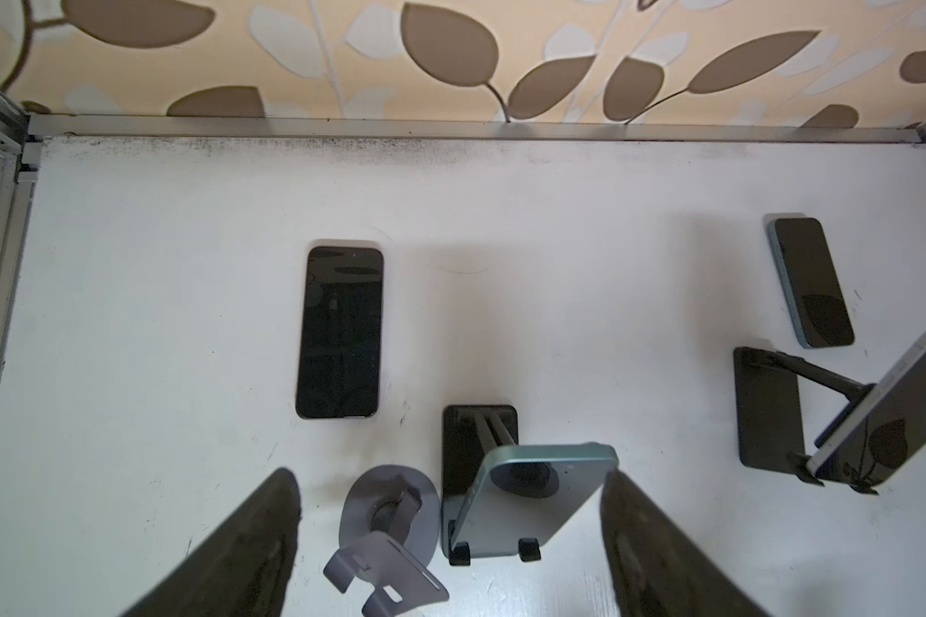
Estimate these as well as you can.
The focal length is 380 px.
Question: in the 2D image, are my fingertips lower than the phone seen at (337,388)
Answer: yep

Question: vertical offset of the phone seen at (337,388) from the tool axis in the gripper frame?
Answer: down by 14.4 centimeters

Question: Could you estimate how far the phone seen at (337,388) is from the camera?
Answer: 33.2 centimeters

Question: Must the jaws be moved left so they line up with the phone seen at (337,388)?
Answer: yep

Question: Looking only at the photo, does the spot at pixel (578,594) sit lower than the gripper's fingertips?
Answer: yep

